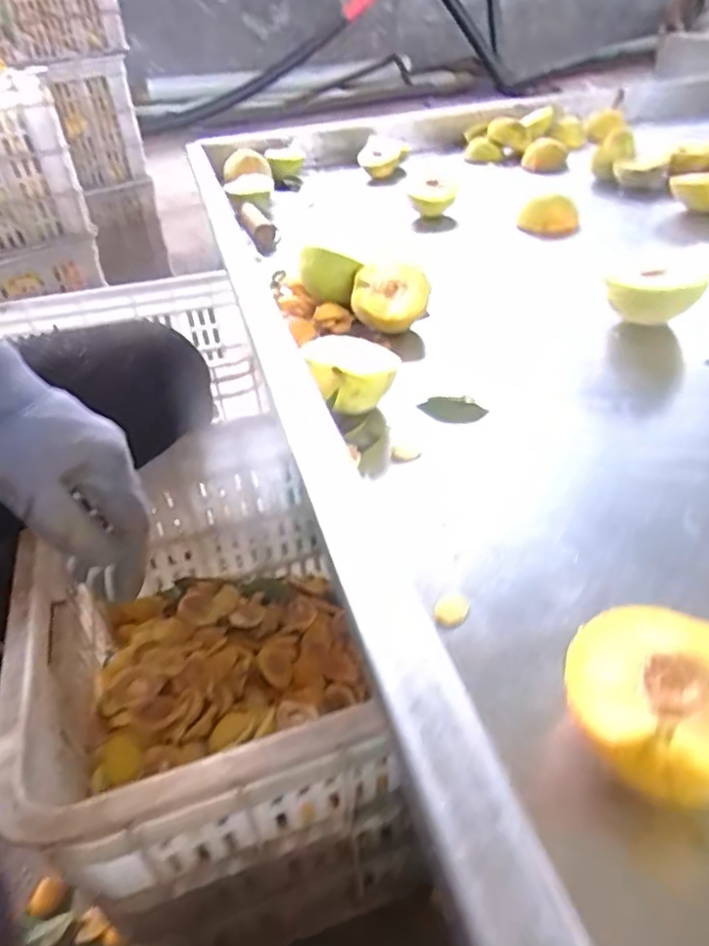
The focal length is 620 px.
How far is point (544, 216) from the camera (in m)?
0.585
